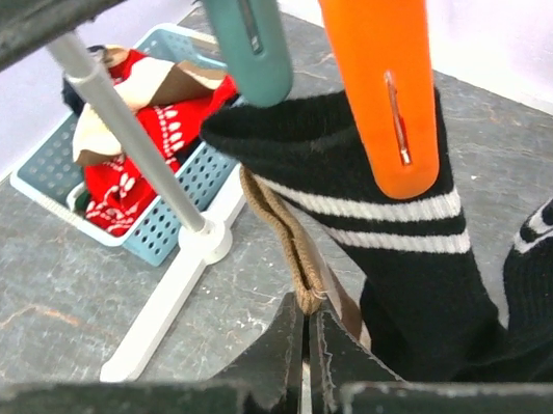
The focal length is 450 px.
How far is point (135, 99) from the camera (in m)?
0.500
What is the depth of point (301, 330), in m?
0.108
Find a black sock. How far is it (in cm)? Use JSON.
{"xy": [300, 140], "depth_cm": 11.7}
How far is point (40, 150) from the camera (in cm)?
55.4
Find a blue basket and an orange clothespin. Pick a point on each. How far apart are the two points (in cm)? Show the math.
Blue basket: pixel (47, 176), depth ≈ 57.3 cm
Orange clothespin: pixel (377, 28), depth ≈ 7.5 cm
Gap across the image ≈ 35.7 cm
Depth gap = 57.3 − 7.5 = 49.8 cm
Straight-line distance = √(gap across the image² + depth gap²) = √(35.7² + 49.8²) = 61.3 cm
